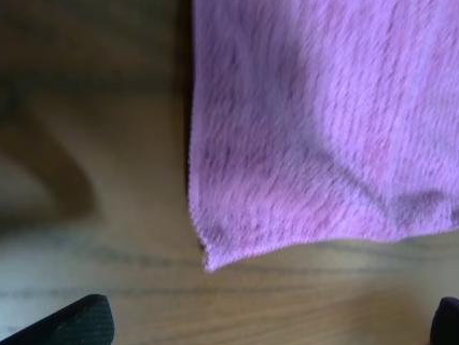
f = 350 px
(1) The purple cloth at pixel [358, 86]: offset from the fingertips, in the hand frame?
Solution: right by 4.7 cm, up by 4.0 cm and forward by 11.5 cm
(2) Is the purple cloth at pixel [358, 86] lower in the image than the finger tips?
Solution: no
